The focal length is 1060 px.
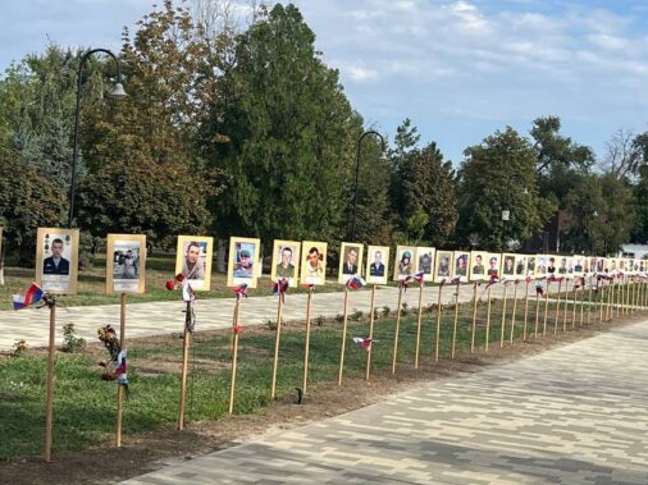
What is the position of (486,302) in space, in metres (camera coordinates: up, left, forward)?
(-1.95, -5.26, 34.76)

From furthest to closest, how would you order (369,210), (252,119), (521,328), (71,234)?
(369,210) → (252,119) → (521,328) → (71,234)

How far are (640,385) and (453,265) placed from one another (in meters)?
12.0

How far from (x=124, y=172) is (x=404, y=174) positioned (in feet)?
136

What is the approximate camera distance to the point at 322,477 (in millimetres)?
8255

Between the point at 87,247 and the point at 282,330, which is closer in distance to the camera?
the point at 282,330

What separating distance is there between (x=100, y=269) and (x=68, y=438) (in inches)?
1109

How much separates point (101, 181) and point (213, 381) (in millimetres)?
20047

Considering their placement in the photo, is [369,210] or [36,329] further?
[369,210]

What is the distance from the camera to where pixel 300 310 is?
88.9 ft

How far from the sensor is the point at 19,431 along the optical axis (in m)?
9.12

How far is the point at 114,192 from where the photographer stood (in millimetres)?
31433

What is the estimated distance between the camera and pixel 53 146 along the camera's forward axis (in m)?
41.2

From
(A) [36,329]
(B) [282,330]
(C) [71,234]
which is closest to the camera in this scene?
(C) [71,234]

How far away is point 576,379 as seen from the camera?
16.3 m

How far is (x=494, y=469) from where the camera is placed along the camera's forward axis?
9052 mm

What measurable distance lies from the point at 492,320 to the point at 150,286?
10.00 metres

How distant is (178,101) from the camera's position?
146ft

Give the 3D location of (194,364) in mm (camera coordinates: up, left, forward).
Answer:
(-1660, 1774, 14499)

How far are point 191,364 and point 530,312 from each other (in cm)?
1928

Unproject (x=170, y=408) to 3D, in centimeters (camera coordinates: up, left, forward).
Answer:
(-168, 155, 1073)

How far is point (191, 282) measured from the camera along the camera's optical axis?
1163 centimetres

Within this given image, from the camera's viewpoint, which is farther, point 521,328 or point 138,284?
point 521,328
